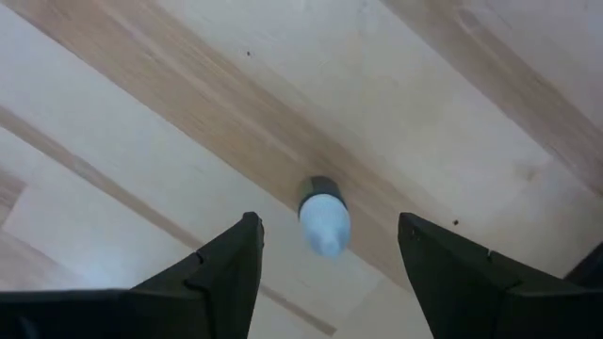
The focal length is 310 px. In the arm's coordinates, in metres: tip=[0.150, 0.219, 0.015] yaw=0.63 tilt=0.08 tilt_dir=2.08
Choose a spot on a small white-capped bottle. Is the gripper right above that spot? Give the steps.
Small white-capped bottle: pixel (323, 210)
Going straight down, the gripper lands at: (332, 223)
Gap right in the picture ≈ -0.004 m
Gap up in the picture ≈ 0.007 m
Picture right, in the arm's axes = (cos(yaw), sin(yaw)) = (cos(0.63), sin(0.63)) = (0.808, 0.589)
Picture up, in the arm's axes = (-sin(yaw), cos(yaw)) = (-0.589, 0.808)
Move = gap right × picture right + gap up × picture up = -0.004 × (0.808, 0.589) + 0.007 × (-0.589, 0.808) = (-0.007, 0.003) m
Goal = tip + move = (0.150, 0.219) + (-0.007, 0.003) = (0.143, 0.222) m
Distance to move = √((-0.007)² + 0.003²) = 0.008 m
Lined up (within 0.02 m)? 0.008 < 0.02, so yes
